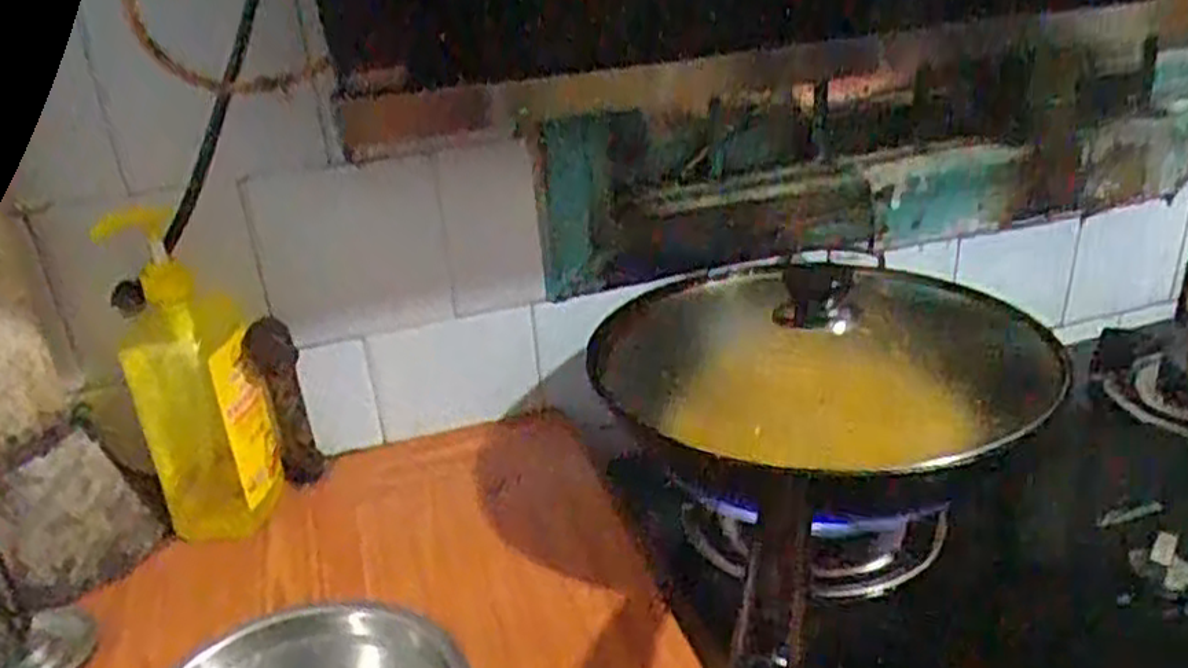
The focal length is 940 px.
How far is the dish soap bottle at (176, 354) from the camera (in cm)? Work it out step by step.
Opposite edges: (146, 206), (236, 537)
Real size: about 26.9 cm
Size in the image = sqrt((236 - 146)^2 + (537 - 206)^2) = 343 px
Distance = focal length * real size / size in the image = 940 * 26.9 / 343 = 73.7 cm
